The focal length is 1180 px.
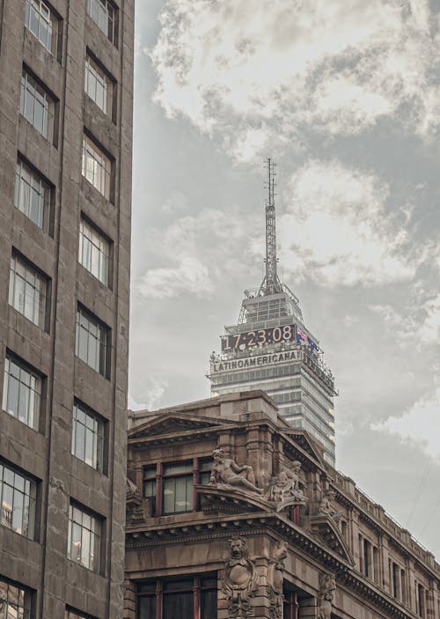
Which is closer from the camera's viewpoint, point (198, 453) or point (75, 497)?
point (75, 497)

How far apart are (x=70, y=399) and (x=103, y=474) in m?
3.98

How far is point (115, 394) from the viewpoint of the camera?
51406 mm

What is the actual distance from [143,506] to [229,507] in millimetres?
6152

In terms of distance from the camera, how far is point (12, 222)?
4544 centimetres

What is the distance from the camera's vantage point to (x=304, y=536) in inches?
2717

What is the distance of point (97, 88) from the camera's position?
182 feet

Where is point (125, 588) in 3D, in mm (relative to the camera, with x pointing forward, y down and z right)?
(68375, 16129, -5470)

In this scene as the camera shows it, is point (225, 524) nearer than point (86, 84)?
No

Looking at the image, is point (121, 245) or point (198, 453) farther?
point (198, 453)

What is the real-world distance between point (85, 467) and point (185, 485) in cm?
2398

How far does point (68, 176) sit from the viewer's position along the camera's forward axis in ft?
164

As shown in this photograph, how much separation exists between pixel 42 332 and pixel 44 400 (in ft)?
8.76

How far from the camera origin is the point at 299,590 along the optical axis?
70.2 m

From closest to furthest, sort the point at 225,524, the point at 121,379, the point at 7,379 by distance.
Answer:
the point at 7,379 < the point at 121,379 < the point at 225,524

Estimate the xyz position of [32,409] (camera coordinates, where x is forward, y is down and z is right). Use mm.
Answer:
(45125, 3828, -7169)

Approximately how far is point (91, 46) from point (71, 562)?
937 inches

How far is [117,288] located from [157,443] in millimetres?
21513

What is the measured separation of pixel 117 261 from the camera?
177 ft

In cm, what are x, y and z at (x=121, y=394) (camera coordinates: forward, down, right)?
(5188, 371, -434)

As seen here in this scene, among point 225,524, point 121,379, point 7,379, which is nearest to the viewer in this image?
point 7,379

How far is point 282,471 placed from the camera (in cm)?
7031

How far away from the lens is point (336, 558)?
241 ft
